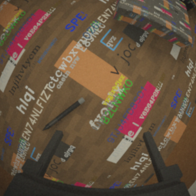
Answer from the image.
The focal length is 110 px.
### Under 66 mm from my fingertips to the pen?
nope

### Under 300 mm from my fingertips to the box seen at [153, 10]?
yep

